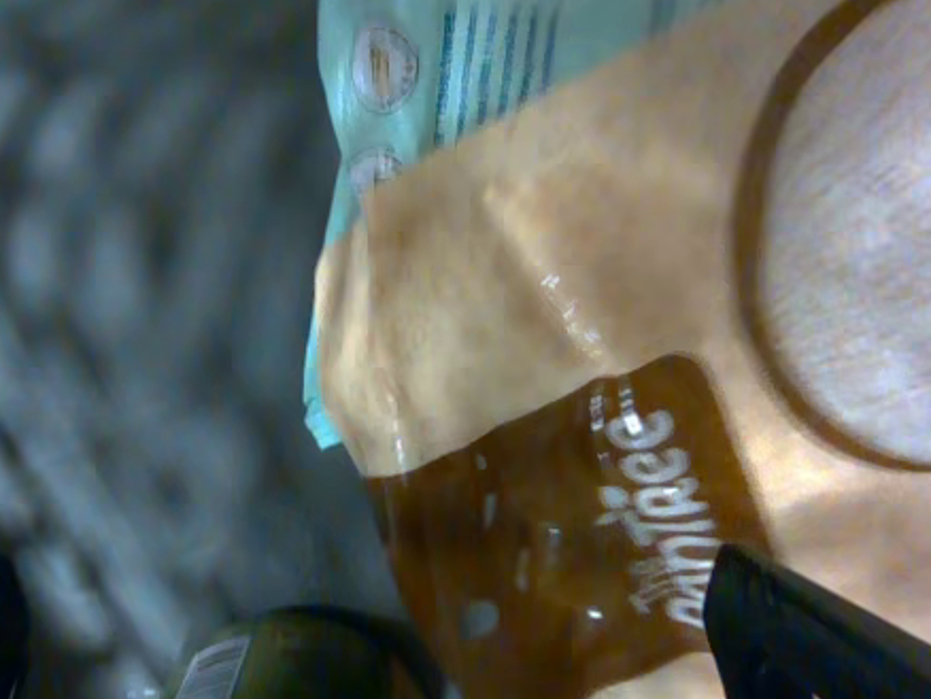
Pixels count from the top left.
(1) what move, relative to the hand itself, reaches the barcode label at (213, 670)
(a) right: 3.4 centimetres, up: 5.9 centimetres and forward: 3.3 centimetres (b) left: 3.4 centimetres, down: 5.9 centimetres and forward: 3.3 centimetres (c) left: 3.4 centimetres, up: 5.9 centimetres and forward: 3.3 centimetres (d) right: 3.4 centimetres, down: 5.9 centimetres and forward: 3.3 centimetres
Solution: b
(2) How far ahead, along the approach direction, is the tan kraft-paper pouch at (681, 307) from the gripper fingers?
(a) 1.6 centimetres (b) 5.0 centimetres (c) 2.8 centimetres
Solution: c
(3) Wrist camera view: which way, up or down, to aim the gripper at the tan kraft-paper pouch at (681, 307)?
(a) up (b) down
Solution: a
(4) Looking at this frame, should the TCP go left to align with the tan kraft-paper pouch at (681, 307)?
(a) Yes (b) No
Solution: b
